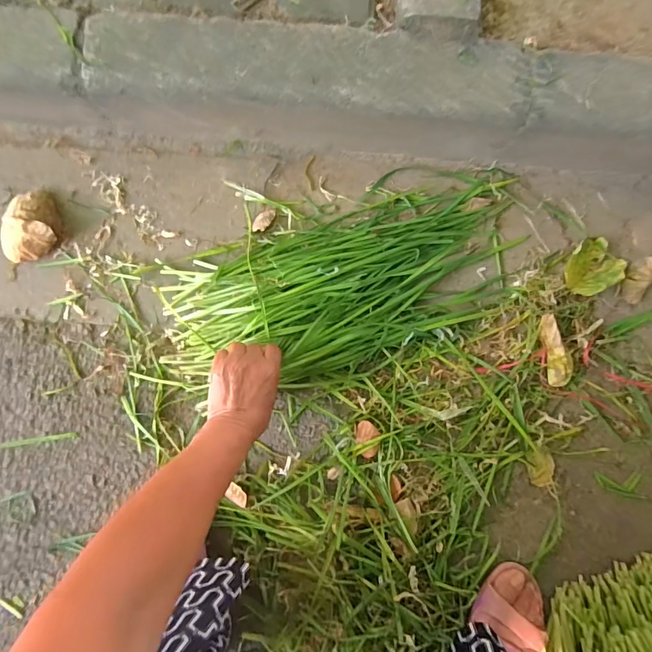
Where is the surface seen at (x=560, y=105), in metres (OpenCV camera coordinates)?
(0.261, -0.246, 0.468)

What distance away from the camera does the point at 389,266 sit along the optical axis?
1.793ft

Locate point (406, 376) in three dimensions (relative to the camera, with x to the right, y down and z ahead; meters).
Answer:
(0.103, 0.065, 0.540)

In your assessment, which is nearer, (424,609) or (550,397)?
(424,609)

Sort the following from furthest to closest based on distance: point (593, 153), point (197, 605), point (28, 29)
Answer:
point (593, 153), point (28, 29), point (197, 605)

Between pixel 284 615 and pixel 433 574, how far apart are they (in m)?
0.181

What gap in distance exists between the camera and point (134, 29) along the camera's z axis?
0.470 metres

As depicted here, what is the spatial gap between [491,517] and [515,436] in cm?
10.6

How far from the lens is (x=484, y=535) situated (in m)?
0.527

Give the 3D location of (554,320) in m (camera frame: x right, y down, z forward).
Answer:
(0.291, -0.007, 0.535)

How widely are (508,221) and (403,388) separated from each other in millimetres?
272

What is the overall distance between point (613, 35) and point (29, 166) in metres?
0.768

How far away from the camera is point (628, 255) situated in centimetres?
57.5

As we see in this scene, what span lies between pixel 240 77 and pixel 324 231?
0.656ft

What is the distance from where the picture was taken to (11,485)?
51.5 centimetres

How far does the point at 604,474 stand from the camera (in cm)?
54.4

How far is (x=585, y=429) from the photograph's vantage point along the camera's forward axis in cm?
55.0

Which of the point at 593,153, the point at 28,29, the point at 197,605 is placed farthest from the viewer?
the point at 593,153

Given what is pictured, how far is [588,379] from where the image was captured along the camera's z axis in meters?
0.557

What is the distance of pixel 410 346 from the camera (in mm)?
544

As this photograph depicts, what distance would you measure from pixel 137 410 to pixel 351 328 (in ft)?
0.955

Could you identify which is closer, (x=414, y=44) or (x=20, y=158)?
(x=414, y=44)

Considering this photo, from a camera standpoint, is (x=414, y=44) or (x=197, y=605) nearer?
(x=197, y=605)
